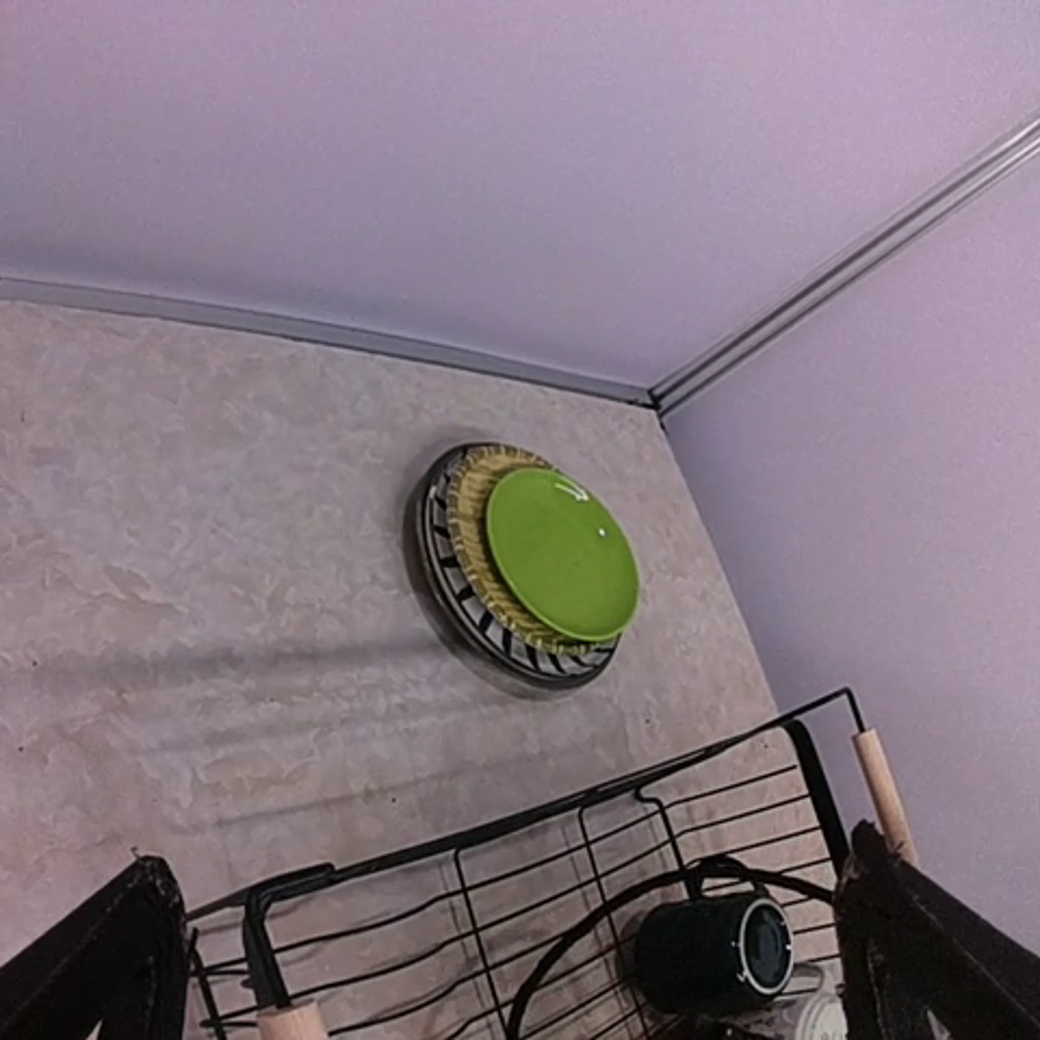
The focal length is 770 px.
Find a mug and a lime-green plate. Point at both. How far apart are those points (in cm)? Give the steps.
Mug: pixel (716, 958), depth ≈ 42.9 cm
Lime-green plate: pixel (562, 551), depth ≈ 59.3 cm
Gap in the image plane ≈ 27.7 cm
Depth gap = 59.3 − 42.9 = 16.4 cm
Straight-line distance = √(gap in the image plane² + depth gap²) = √(27.7² + 16.4²) = 32.2 cm
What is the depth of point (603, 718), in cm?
61.1
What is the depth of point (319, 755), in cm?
43.1
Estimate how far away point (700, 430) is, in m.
0.98
